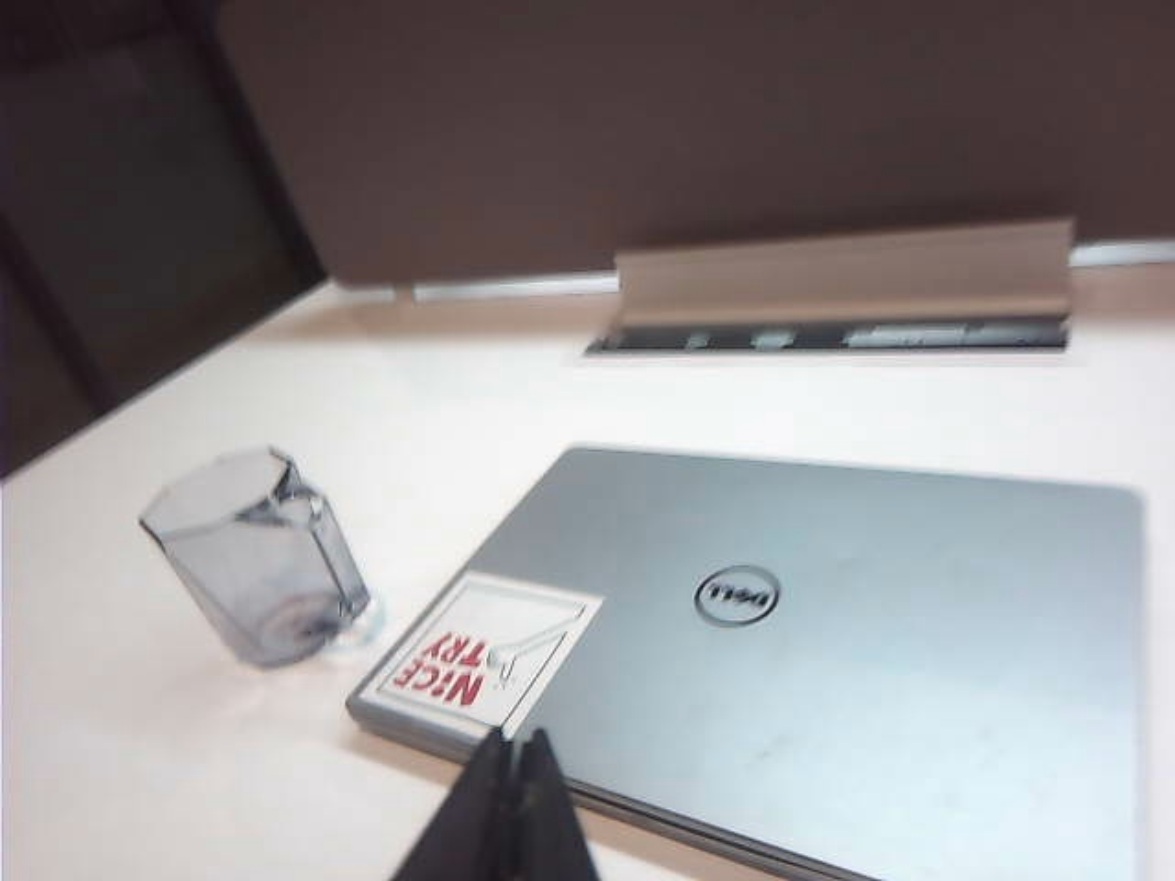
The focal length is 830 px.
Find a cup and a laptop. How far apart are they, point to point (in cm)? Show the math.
Cup: at (246, 533), depth ≈ 41.9 cm
Laptop: at (814, 670), depth ≈ 34.8 cm
Offset in the image plane ≈ 27.0 cm
Depth offset = 41.9 - 34.8 = 7.1 cm
Straight-line distance = √(offset in the image plane² + depth offset²) = √(27.0² + 7.1²) = 27.9 cm
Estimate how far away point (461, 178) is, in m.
0.838
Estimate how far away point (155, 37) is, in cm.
292.5
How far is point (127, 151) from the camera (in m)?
2.865
